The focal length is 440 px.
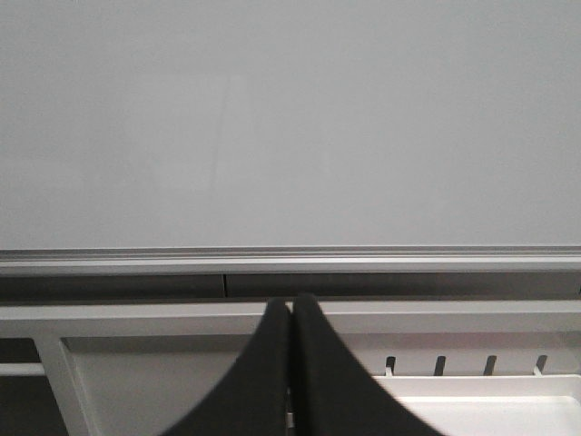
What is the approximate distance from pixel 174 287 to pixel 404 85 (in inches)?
8.35

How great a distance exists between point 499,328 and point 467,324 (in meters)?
0.025

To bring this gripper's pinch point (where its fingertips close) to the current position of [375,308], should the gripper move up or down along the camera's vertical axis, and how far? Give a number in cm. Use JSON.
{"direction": "down", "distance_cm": 4.3}

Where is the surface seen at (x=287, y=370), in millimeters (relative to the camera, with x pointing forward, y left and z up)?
(81, 1, -29)

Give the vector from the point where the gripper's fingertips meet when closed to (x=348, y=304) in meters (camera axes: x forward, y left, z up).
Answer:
(0.218, -0.040, -0.041)

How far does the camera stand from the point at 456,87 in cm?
27.1

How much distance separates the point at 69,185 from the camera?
0.939 ft

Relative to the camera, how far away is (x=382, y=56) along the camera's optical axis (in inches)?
10.21

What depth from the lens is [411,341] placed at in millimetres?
355

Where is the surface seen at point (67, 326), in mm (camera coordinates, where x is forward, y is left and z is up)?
(334, 169, -88)

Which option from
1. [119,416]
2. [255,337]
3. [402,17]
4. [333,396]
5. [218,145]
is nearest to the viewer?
[333,396]

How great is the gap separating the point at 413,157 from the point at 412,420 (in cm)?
24.1

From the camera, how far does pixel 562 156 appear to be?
0.293m

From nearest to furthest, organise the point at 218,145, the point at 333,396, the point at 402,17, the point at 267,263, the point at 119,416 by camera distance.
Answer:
1. the point at 333,396
2. the point at 402,17
3. the point at 218,145
4. the point at 267,263
5. the point at 119,416

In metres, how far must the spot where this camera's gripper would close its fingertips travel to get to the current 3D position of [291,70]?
0.182

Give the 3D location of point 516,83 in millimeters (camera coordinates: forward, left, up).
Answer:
(271, -134, 76)

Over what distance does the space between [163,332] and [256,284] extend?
79 mm

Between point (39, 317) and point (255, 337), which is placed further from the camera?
point (39, 317)

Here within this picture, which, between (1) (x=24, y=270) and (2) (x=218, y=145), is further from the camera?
(1) (x=24, y=270)

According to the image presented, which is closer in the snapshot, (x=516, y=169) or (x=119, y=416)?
(x=516, y=169)

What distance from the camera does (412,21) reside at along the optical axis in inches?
9.94

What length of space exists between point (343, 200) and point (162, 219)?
122 millimetres

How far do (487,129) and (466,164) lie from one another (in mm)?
25

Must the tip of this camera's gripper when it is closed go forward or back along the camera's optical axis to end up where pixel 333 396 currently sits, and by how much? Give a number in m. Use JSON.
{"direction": "back", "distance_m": 0.047}

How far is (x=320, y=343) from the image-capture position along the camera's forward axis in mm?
87

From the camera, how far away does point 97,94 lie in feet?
0.859

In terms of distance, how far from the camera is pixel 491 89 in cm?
27.3
